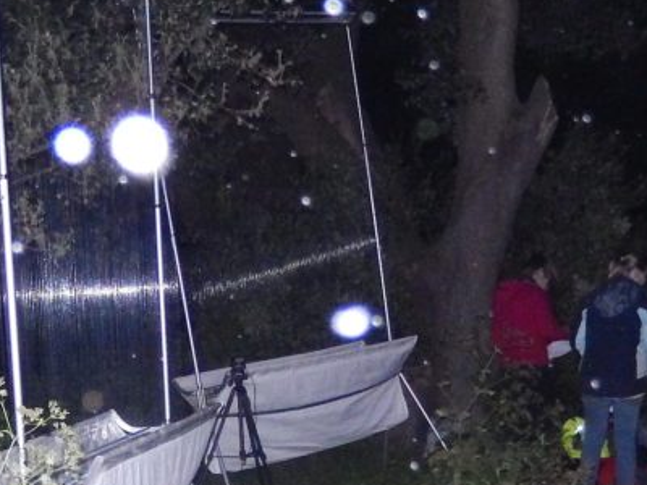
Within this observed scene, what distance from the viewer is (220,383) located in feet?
27.6

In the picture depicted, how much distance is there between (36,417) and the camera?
15.5 ft

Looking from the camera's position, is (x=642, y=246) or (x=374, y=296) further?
(x=642, y=246)

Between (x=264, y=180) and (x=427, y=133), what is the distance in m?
1.55

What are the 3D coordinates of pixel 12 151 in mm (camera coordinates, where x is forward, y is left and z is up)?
(6988, 1407, 412)

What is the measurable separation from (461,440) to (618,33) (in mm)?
6646

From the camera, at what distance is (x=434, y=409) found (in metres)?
11.2

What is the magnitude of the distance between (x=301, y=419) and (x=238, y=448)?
51 cm

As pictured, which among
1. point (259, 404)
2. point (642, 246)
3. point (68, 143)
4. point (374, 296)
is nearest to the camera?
point (68, 143)

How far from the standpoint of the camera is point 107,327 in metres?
6.73

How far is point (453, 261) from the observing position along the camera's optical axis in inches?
448

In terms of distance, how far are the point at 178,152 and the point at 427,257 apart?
2456 millimetres

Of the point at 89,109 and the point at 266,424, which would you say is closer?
the point at 89,109

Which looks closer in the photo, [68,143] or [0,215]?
[0,215]

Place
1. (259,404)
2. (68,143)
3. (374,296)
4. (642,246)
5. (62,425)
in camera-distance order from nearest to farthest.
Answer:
(62,425)
(68,143)
(259,404)
(374,296)
(642,246)

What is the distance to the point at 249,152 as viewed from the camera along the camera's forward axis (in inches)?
496

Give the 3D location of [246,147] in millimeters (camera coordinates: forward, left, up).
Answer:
(12570, 625, 770)

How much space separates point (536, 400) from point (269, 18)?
294 centimetres

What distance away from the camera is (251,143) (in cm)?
1255

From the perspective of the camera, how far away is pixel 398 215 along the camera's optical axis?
1206cm

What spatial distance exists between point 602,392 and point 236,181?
418 cm

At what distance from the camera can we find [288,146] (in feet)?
41.7

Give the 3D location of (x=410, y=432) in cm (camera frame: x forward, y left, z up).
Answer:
(1125, -63, -139)
